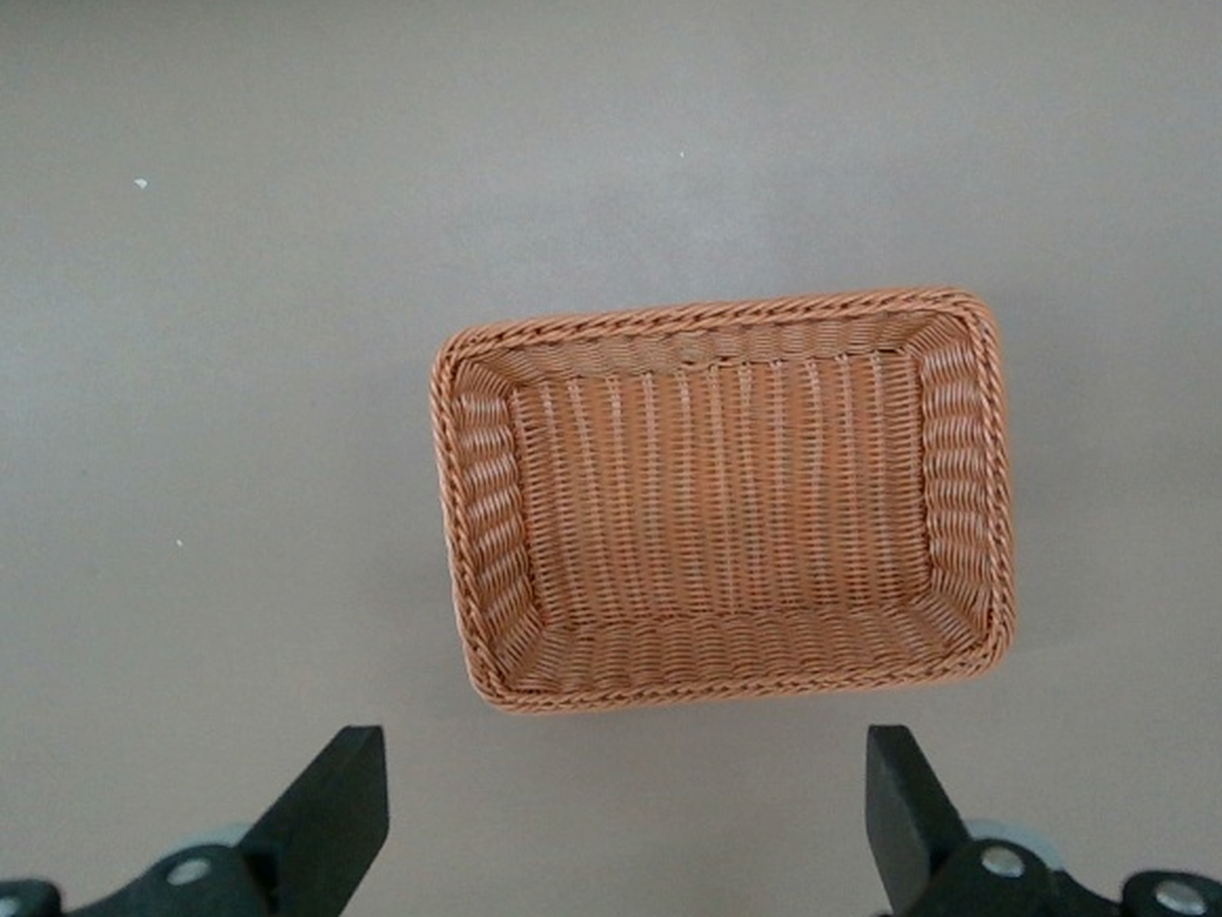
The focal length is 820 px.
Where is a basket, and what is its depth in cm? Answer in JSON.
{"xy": [707, 501], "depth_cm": 55.6}
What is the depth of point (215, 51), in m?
0.531
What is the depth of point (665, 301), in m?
0.547
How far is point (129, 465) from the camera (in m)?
0.561
